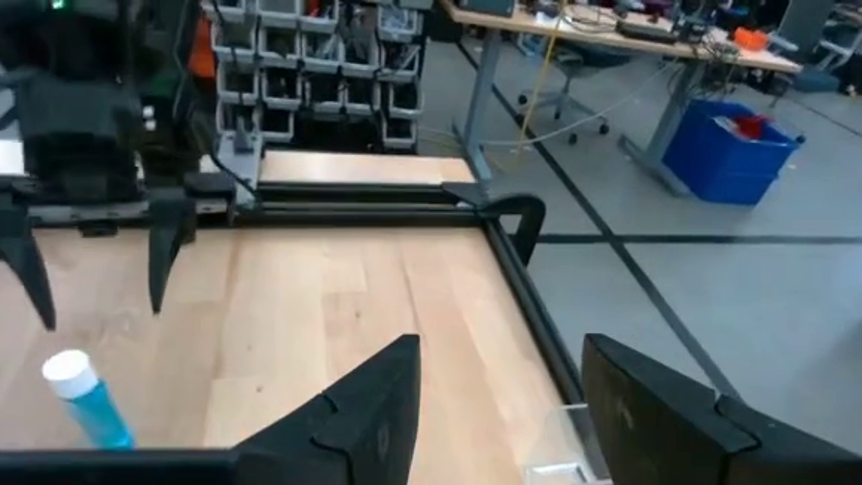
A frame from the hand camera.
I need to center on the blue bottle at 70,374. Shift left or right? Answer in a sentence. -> Measured against the claw, the blue bottle at 70,374 lies left.
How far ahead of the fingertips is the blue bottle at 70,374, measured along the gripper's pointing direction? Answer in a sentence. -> The forward distance from the fingertips along the gripper's pointing direction to the blue bottle at 70,374 is 0.150 m.
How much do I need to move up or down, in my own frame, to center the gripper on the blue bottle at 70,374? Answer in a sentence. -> The up/down offset of the blue bottle at 70,374 from the tool axis, in the gripper's own frame, is 0.103 m down.
